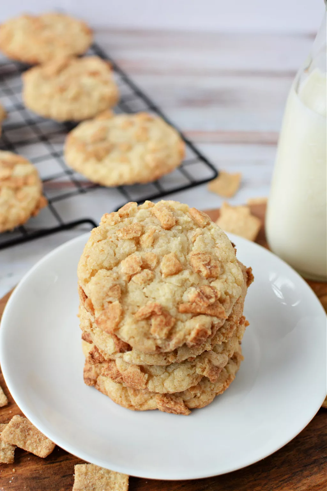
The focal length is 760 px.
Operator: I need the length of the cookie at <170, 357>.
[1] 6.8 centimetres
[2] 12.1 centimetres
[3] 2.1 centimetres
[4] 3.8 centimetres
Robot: [1]
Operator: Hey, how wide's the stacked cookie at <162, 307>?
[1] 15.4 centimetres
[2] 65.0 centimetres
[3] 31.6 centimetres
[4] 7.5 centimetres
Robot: [4]
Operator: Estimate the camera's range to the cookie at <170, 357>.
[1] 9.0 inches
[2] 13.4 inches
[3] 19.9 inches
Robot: [2]
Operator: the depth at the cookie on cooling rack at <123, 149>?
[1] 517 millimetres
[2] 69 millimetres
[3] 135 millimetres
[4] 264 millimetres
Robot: [1]
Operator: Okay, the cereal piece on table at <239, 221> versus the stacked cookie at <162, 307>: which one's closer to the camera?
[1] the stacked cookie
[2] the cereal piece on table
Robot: [1]
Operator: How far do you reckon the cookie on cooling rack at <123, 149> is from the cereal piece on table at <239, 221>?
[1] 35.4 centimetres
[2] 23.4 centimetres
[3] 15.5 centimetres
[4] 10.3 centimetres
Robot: [4]
